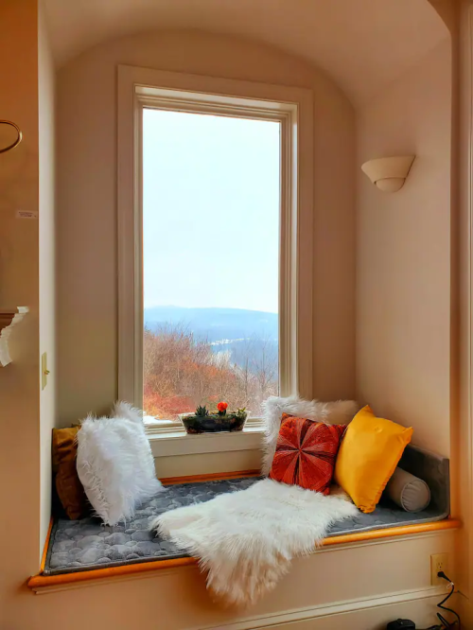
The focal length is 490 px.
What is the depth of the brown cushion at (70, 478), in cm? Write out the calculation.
Opposite edges: (63, 428), (74, 520)
True span ≈ 35.8 cm
Apparent span = √((74 - 63)² + (520 - 428)²) = 93 px
Depth = focal length × true span / apparent span = 490 × 35.8 / 93 = 188.6 cm
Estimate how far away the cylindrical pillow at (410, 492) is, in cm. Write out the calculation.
Opposite edges: (388, 480), (429, 504)
True span ≈ 18.7 cm
Apparent span = √((429 - 388)² + (504 - 480)²) = 48 px
Depth = focal length × true span / apparent span = 490 × 18.7 / 48 = 190.9 cm
